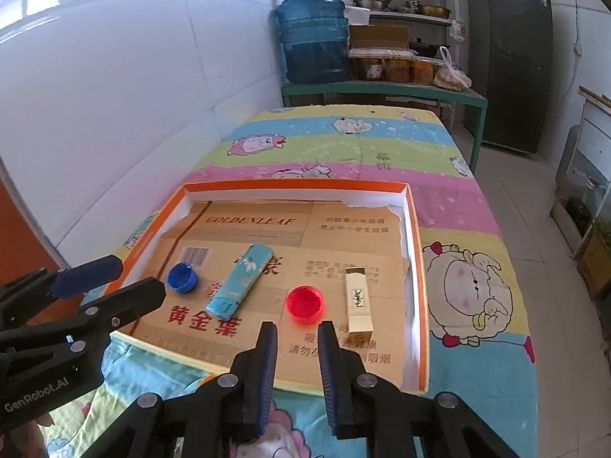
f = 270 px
- farther from camera: the red cap at (304, 298) or the orange-rimmed tray at (297, 186)?
- The orange-rimmed tray, by depth.
- farther from camera: the gold box at (358, 299) or the blue cap at (181, 277)?
- The blue cap, by depth.
- Give an estimate of the distance between the gold box at (358, 299) and the teal lighter at (240, 281). (in mm)
- About 105 mm apart.
- What distance separates the teal lighter at (240, 281) from the camera, in mm?
- 235 mm from the camera.
- Teleop here, how wide is the red cap at (304, 298) so I can set the jaws, in mm?
- Somewhere near 33 mm.
- What is the Euclidean distance between the orange-rimmed tray at (297, 186) and the blue cap at (181, 277), in mm?
- Roughly 171 mm in a straight line.
